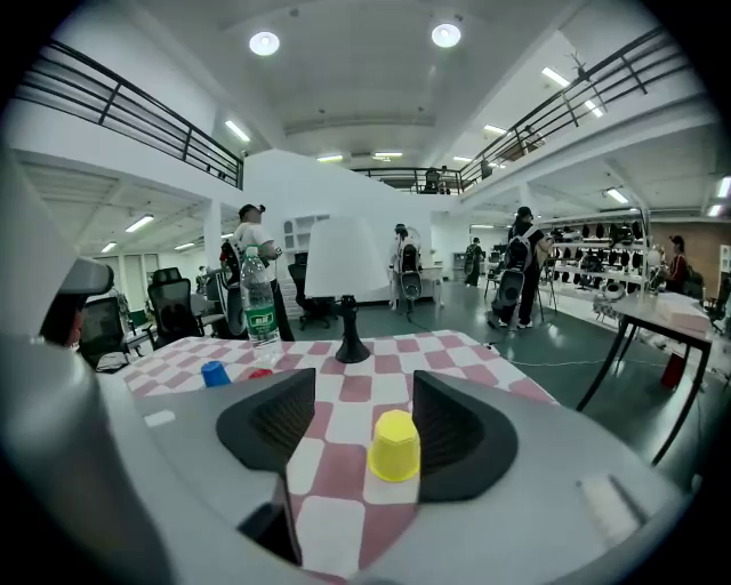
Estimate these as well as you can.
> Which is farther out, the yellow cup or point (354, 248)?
Point (354, 248).
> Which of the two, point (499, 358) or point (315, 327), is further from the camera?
Point (315, 327).
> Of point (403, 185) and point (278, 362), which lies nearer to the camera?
Point (278, 362).
